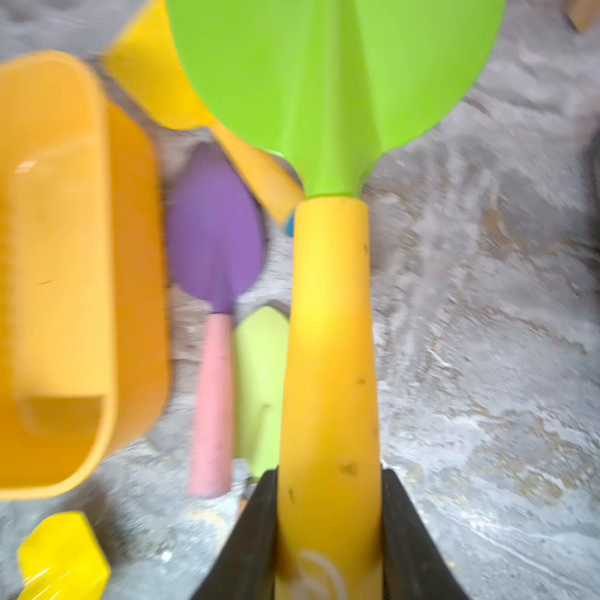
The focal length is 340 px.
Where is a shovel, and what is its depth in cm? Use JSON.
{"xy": [292, 53], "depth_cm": 8.2}
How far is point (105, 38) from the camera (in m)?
0.285
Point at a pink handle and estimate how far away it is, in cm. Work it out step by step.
Location: (212, 451)
Opposite edges: (196, 404), (233, 407)
Size in pixels = sqrt((233 - 196)^2 + (407 - 404)^2) = 37 px
True size ≈ 2.2 cm
Distance = focal length * true size / size in pixels = 340 * 2.2 / 37 = 20.2 cm
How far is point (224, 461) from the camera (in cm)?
20.2
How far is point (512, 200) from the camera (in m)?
0.206
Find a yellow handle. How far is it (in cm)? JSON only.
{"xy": [328, 484], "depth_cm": 6.1}
